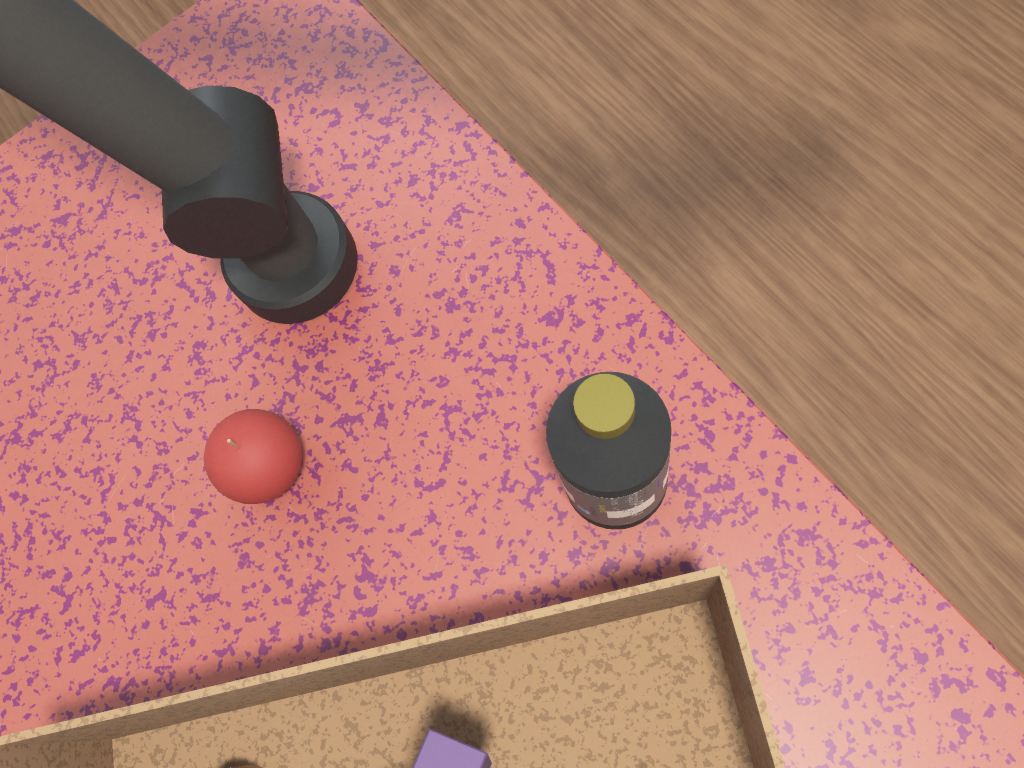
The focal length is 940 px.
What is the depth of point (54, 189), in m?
0.756
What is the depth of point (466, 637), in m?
0.490
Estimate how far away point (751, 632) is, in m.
0.574
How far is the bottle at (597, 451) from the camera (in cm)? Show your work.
True size ≈ 6.4 cm
Endpoints: (549, 451), (669, 451)
Apparent size = 669 - 549 = 120 px
Distance = focal length × true size / apparent size = 940 × 6.4 / 120 = 50.1 cm
